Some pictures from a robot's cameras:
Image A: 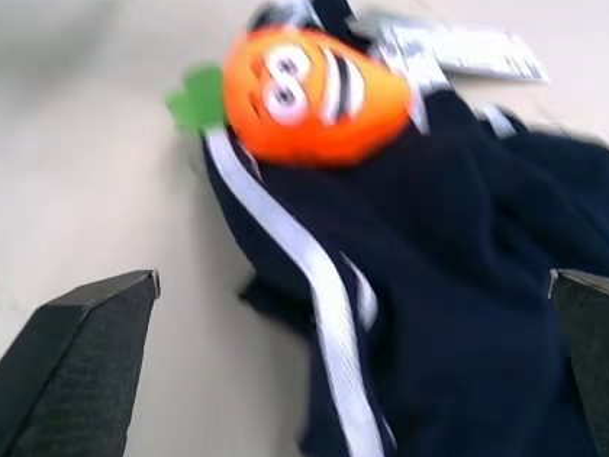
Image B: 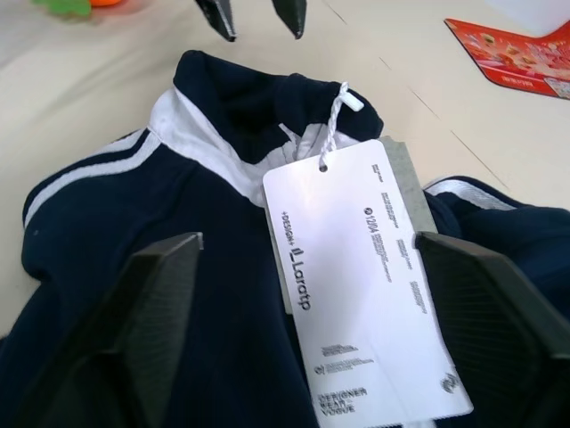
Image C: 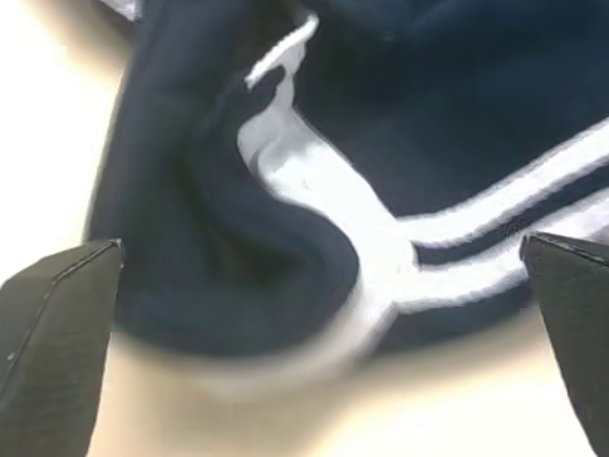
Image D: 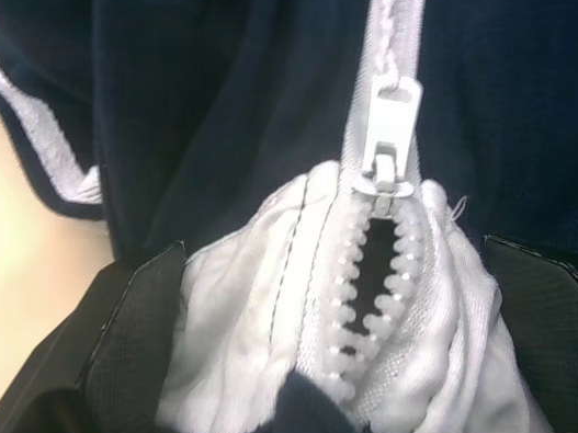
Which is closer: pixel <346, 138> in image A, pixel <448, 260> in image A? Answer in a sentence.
Pretty sure it's pixel <448, 260> in image A.
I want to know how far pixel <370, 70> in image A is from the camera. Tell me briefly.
About 27.8 cm.
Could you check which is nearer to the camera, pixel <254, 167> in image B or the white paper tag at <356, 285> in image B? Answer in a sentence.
The white paper tag at <356, 285> in image B is in front.
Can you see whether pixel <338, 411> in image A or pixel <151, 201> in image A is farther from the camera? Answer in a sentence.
That's pixel <151, 201> in image A.
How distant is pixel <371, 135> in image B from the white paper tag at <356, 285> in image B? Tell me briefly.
8.8 cm
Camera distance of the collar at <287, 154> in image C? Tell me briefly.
17.7 cm.
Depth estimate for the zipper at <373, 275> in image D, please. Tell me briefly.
About 7.5 cm.
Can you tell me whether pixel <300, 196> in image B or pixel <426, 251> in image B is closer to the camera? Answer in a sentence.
Pixel <426, 251> in image B is in front.
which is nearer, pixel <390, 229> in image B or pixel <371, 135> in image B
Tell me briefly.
Pixel <390, 229> in image B, it seems.
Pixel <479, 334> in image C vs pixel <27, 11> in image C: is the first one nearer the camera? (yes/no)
Yes.
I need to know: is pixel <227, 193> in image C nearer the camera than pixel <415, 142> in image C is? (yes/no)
Yes.
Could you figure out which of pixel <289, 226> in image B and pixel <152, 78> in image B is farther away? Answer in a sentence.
Pixel <152, 78> in image B lies farther out.
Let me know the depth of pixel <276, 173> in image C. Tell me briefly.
17.2 cm or so.
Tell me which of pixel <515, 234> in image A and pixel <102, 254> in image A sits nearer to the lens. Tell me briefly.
Pixel <515, 234> in image A.
